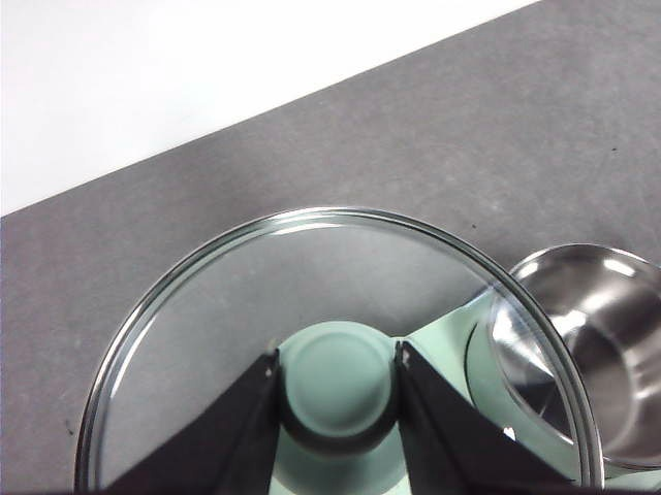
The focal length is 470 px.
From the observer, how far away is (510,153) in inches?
23.16

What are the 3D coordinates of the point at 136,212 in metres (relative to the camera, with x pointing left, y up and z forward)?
(0.238, 0.042, 0.556)

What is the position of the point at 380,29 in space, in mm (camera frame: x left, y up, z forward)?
(-57, 296, 636)

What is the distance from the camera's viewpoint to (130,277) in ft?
1.68

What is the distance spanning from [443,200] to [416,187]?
1.42 inches

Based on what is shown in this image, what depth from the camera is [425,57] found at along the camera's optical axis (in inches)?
26.98

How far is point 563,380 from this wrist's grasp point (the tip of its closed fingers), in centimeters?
8.4

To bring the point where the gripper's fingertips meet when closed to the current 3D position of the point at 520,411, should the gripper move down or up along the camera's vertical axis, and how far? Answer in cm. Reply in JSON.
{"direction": "down", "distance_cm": 8.0}

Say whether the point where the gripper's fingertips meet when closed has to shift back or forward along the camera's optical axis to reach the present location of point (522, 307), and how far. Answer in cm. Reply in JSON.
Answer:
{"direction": "forward", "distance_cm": 4.6}

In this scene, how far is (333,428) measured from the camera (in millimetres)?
102

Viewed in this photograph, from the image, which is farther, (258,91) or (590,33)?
(590,33)

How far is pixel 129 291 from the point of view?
50.4 centimetres

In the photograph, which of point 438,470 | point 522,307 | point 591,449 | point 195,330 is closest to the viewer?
point 438,470

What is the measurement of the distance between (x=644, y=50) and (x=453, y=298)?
0.53 metres

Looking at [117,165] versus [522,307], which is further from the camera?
[117,165]

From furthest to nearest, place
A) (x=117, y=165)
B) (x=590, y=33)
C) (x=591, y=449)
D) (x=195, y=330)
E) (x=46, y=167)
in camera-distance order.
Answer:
(x=590, y=33) → (x=117, y=165) → (x=46, y=167) → (x=195, y=330) → (x=591, y=449)

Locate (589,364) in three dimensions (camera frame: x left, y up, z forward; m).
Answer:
(-0.213, -0.099, 0.401)

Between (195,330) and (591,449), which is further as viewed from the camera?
(195,330)

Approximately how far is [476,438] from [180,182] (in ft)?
1.83

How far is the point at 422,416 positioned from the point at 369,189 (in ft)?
1.60

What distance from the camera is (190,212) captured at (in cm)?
55.6

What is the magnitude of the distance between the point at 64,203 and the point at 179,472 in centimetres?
58.5

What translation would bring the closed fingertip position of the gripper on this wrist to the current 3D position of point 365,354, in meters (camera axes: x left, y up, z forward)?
(-0.005, 0.004, -0.012)

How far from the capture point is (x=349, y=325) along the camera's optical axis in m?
0.12

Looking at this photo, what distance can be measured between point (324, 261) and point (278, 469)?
353mm

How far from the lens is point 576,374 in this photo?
0.517ft

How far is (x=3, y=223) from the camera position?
55.1 centimetres
